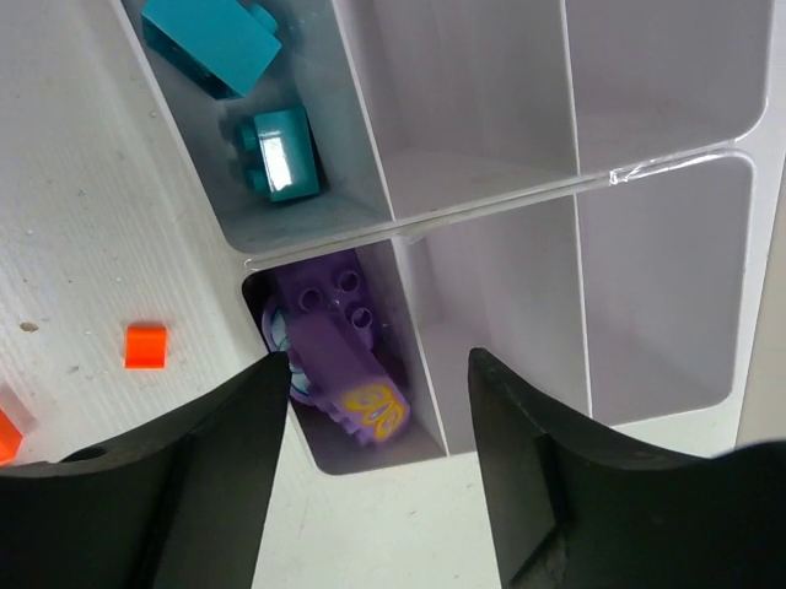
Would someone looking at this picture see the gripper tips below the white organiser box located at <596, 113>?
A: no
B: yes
B
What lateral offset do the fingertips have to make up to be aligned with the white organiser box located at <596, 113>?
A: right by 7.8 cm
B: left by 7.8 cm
A
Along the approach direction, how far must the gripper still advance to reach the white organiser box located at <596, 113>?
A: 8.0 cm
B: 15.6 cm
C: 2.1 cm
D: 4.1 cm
A
